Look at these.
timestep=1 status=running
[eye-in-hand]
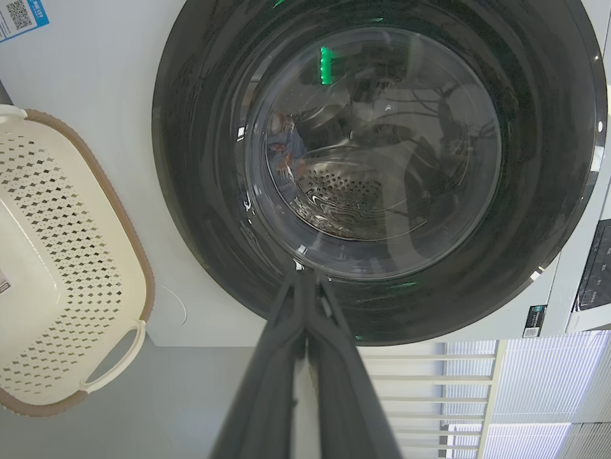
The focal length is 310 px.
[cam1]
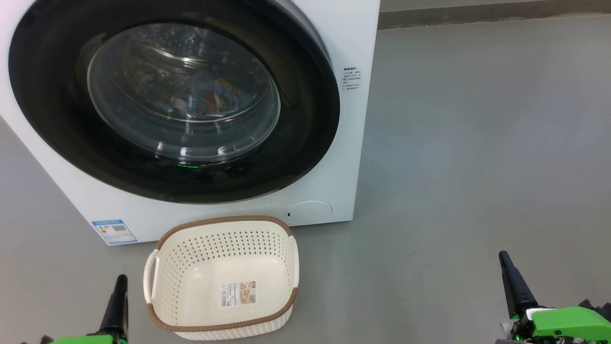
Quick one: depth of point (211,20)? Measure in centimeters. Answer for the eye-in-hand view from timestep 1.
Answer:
Approximately 27.6 centimeters.
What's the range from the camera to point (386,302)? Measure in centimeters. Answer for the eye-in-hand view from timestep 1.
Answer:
Approximately 40.2 centimeters.
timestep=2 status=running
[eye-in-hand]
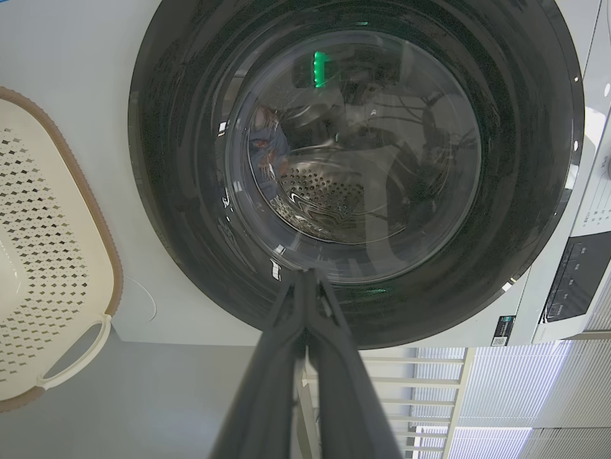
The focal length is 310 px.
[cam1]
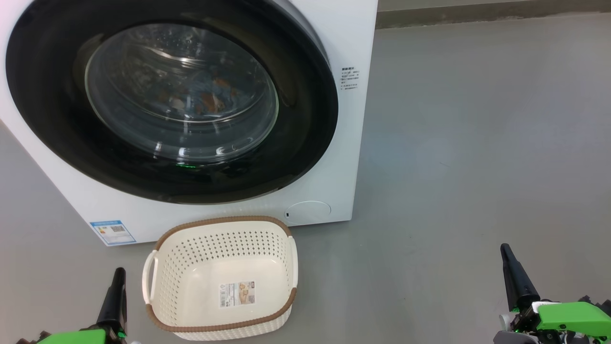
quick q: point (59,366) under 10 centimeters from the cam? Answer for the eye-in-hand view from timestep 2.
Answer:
No.
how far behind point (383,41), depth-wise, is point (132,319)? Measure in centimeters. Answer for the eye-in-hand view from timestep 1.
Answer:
Approximately 12.3 centimeters.
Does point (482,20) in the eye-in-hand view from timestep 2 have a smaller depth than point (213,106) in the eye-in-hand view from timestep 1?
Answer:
Yes.
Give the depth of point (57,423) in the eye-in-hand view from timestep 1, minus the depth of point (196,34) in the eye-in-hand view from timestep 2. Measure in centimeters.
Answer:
15.3 centimeters.
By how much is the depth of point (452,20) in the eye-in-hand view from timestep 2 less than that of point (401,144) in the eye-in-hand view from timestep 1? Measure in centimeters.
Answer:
9.7 centimeters.
